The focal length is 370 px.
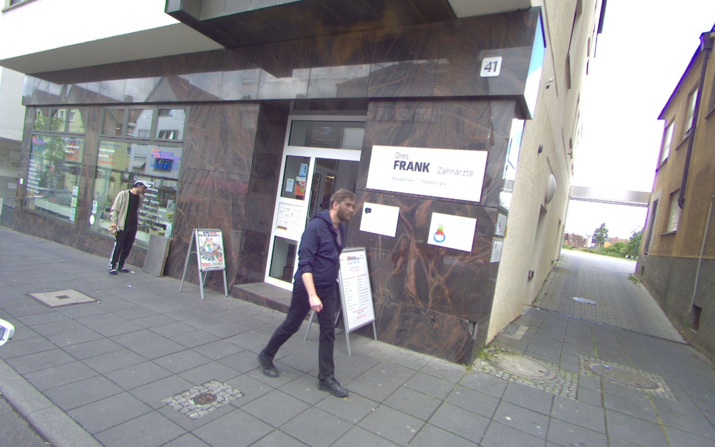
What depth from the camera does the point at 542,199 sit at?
7.18m

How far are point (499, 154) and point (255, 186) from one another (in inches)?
148

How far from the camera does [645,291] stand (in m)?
12.3

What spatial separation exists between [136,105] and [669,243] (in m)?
14.6

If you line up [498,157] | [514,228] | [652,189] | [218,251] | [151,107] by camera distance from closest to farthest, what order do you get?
[498,157]
[514,228]
[218,251]
[151,107]
[652,189]

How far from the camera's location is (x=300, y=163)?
6731 mm

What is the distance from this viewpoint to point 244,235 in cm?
594

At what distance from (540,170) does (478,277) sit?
338 centimetres

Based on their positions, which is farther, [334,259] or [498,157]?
[498,157]

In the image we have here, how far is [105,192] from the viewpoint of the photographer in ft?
28.6

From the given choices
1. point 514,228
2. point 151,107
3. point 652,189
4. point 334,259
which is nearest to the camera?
point 334,259

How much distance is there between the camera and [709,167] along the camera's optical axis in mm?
8503

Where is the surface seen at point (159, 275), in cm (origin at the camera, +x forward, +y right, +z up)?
(673, -366, -75)

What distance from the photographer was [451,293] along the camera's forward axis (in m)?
4.10

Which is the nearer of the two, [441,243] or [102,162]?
[441,243]

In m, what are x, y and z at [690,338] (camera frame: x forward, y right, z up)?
(7.63, 6.88, -2.09)

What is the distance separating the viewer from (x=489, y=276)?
3.96m

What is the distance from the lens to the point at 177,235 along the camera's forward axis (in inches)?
265

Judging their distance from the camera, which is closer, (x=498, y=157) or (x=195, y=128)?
(x=498, y=157)

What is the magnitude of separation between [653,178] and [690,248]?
870 centimetres

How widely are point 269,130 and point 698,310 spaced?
30.7 feet

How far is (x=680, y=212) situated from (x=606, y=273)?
549cm

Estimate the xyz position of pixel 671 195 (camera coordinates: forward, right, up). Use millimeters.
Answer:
(12041, 10253, 1207)
